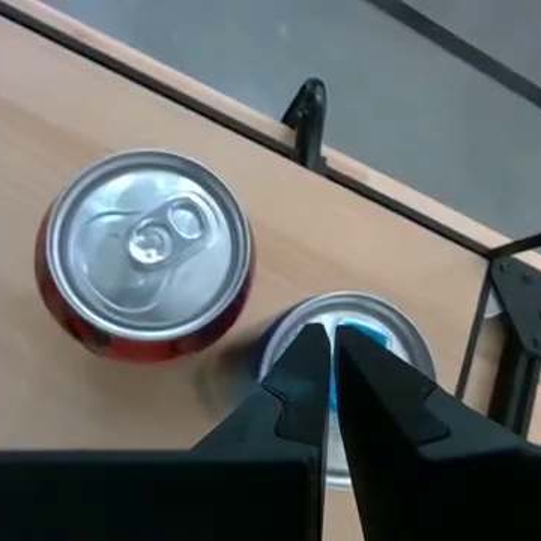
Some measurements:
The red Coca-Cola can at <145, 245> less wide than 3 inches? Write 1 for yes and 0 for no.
1
